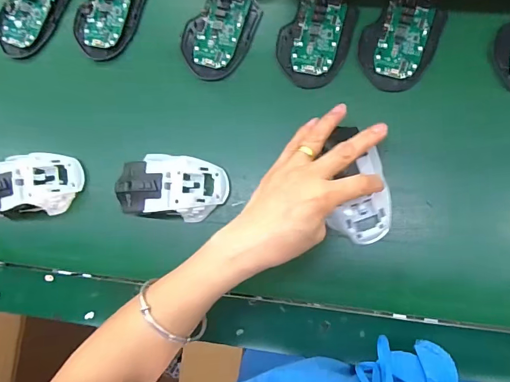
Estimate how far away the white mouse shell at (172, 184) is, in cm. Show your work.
Endpoints: (117, 180), (229, 195)
True span ≈ 11.6 cm
Apparent span = √((229 - 117)² + (195 - 180)²) = 113 px
Focal length ≈ 380 px
Depth = focal length · true span / apparent span = 380 · 11.6 / 113 = 39.0 cm
